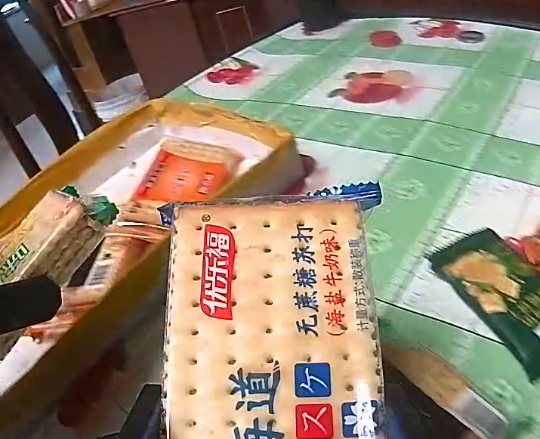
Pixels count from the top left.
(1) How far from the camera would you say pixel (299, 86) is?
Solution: 49.2 centimetres
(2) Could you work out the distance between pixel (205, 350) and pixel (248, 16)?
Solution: 155.4 centimetres
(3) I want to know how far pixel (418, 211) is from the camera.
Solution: 29.3 centimetres
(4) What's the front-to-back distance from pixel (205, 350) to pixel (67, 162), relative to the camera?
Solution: 28.2 centimetres
